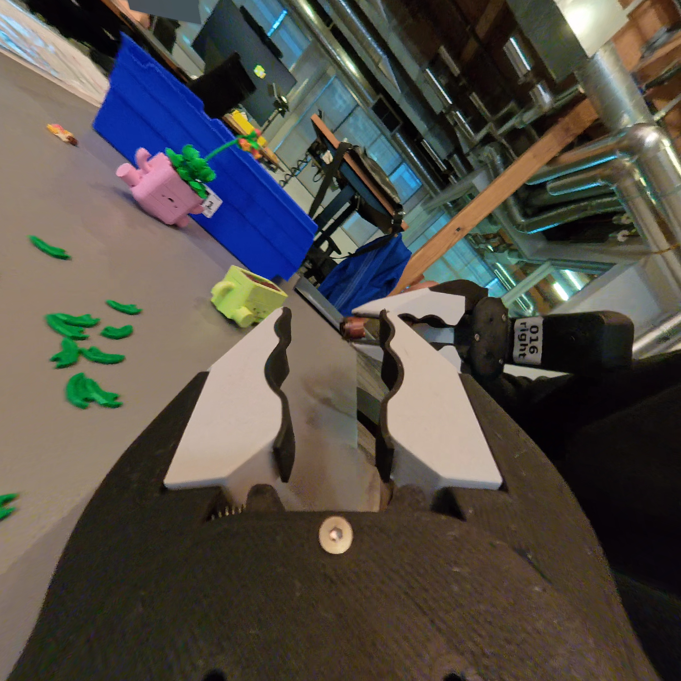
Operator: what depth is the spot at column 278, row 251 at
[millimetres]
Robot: 400 mm
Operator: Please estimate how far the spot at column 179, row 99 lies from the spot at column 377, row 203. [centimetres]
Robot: 140.3 cm
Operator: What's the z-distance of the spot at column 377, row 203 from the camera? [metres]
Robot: 1.577 m
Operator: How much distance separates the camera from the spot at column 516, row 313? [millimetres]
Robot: 4690 mm
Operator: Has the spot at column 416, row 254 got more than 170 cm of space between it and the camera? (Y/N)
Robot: Y
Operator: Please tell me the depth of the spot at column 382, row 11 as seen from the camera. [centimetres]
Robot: 352.2 cm
